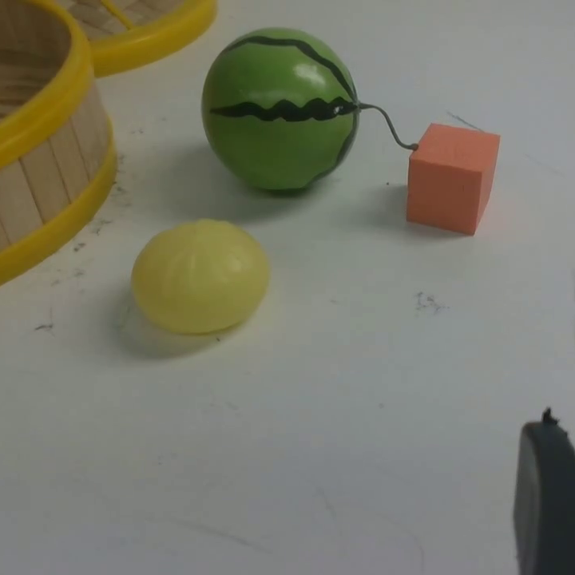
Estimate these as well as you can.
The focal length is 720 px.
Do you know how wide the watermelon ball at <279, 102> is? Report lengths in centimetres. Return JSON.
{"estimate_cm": 7.4}

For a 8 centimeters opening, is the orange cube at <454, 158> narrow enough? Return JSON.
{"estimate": true}

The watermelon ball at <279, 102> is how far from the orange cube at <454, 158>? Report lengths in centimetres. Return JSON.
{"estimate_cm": 8.4}

